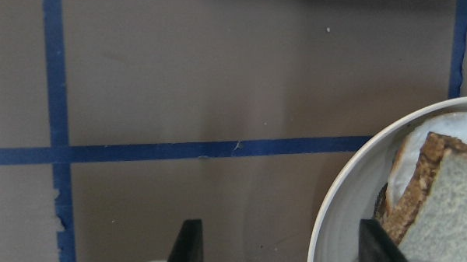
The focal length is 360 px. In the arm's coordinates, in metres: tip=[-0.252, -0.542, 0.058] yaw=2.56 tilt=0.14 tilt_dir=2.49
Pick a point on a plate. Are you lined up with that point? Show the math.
Plate: at (348, 203)
Spot straight below the gripper: (258, 189)
Error right in the picture ≈ 0.054 m
Error up in the picture ≈ -0.009 m
Picture right, in the arm's axes = (cos(yaw), sin(yaw)) = (cos(2.56), sin(2.56)) = (-0.836, 0.549)
Picture up, in the arm's axes = (-sin(yaw), cos(yaw)) = (-0.549, -0.836)
Move = error right × picture right + error up × picture up = 0.054 × (-0.836, 0.549) + (-0.009) × (-0.549, -0.836) = (-0.040, 0.037) m
Goal = tip + move = (-0.252, -0.542) + (-0.040, 0.037) = (-0.292, -0.505) m
Distance to move = √((-0.040)² + 0.037²) = 0.054 m
Lined up (within 0.02 m)? 0.054 ≥ 0.02, so no
